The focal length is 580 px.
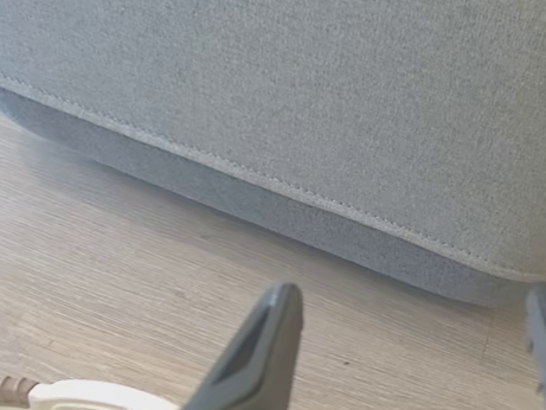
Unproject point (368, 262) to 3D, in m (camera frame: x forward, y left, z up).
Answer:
(0.457, -0.074, -0.046)

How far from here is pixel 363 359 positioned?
459mm

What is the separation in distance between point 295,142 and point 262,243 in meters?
0.173

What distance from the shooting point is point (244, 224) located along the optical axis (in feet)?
1.824

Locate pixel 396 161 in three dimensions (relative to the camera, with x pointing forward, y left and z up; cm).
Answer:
(35.8, -7.5, 2.7)

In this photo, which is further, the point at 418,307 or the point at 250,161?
the point at 418,307

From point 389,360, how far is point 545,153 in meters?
0.226

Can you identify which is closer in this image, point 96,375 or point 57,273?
point 96,375

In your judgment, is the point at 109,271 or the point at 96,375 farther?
the point at 109,271

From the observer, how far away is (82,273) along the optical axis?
1.683 ft

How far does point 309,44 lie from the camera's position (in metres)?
0.340

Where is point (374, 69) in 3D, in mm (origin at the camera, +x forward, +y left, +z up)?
(328, -57, 77)

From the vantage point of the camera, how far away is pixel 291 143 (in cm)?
39.2

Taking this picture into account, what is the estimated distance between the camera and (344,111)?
0.356 meters

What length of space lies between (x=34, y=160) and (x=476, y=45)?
1.472 ft

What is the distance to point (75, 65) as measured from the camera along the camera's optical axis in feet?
1.453

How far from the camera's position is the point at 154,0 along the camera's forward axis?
0.378 meters

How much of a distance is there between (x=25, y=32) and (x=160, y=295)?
0.208 meters

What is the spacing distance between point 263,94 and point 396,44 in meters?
0.098

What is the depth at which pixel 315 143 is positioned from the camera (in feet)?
1.253

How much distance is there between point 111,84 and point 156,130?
41 millimetres
